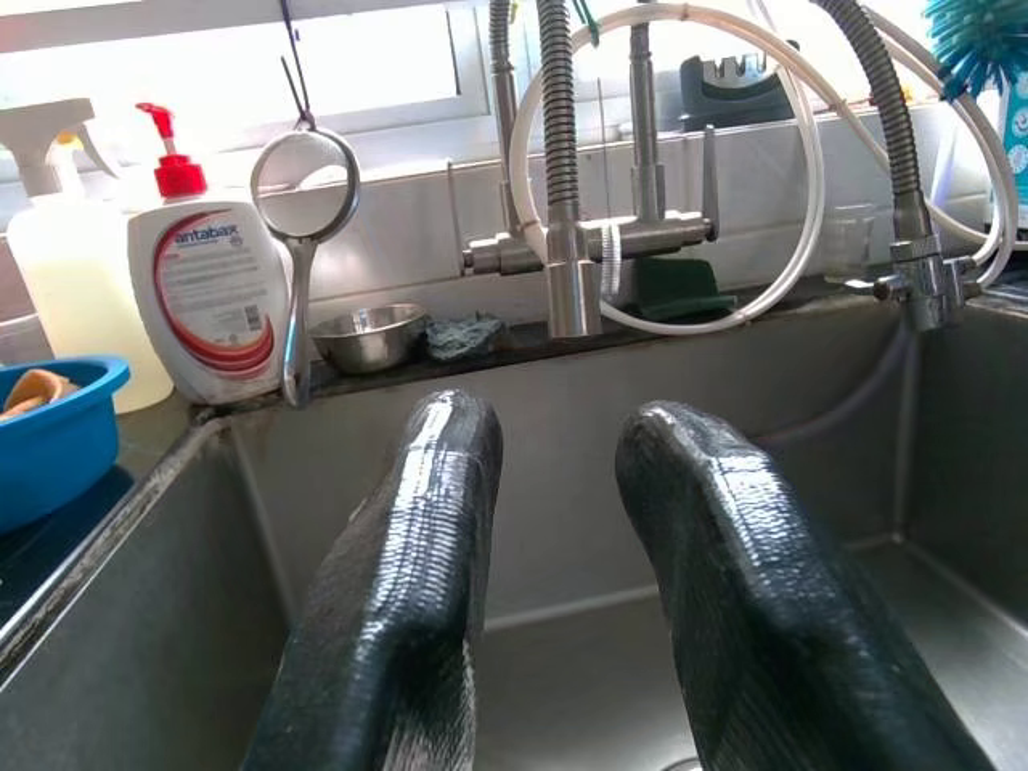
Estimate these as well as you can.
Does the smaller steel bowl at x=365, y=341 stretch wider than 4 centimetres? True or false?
True
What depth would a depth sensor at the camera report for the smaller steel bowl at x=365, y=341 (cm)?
Roughly 43.8 centimetres
